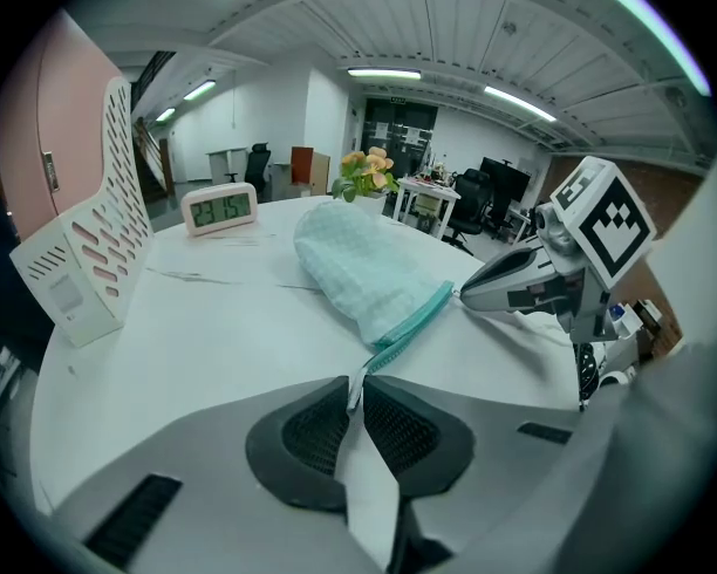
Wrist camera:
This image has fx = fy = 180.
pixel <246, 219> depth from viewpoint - 29 cm
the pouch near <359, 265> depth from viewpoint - 18 cm
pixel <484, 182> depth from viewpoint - 177 cm
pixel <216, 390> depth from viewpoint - 9 cm
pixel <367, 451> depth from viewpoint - 8 cm
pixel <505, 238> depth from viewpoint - 323 cm
